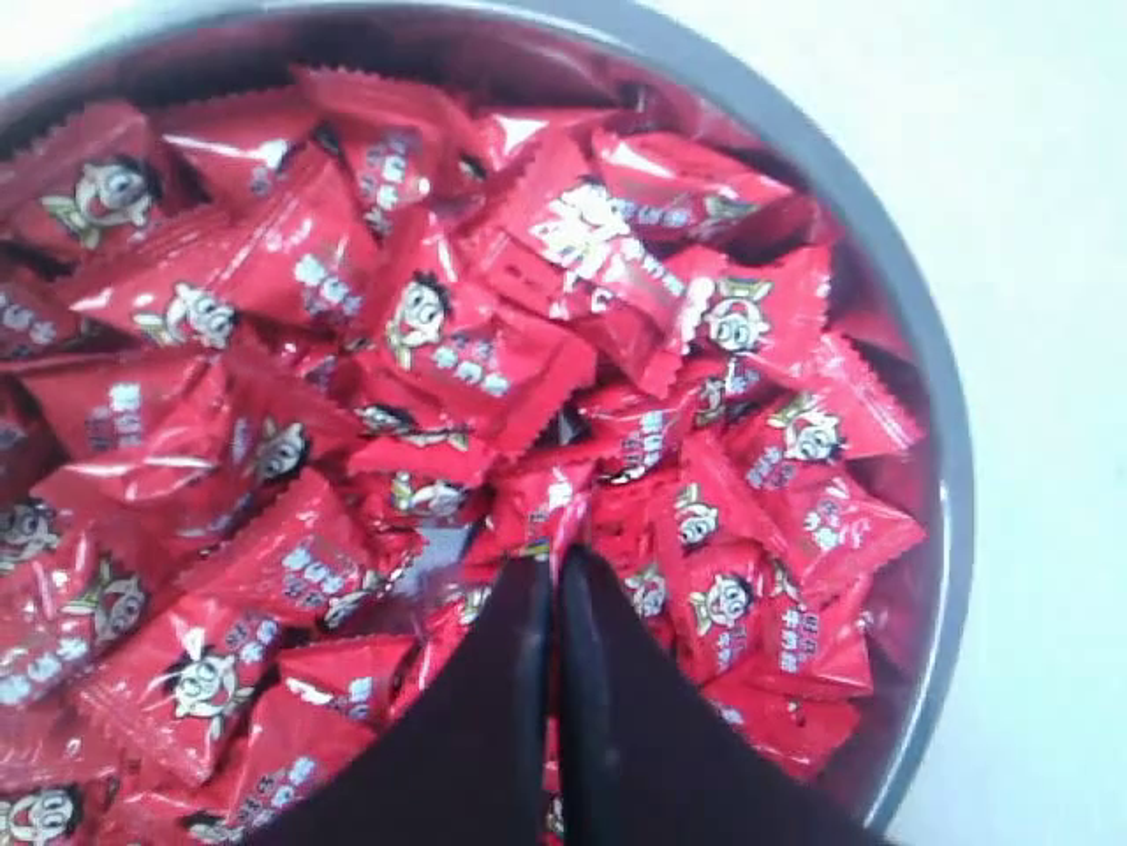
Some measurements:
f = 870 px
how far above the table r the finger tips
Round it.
7 cm.
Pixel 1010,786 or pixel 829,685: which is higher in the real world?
Pixel 829,685.
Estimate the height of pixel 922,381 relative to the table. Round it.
4 cm.
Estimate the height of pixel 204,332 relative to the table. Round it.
2 cm.
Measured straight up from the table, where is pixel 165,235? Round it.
2 cm.
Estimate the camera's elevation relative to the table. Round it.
18 cm.
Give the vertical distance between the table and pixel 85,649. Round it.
3 cm.
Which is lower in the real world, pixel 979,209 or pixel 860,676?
Pixel 979,209.
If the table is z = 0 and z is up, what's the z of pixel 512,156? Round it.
2 cm.
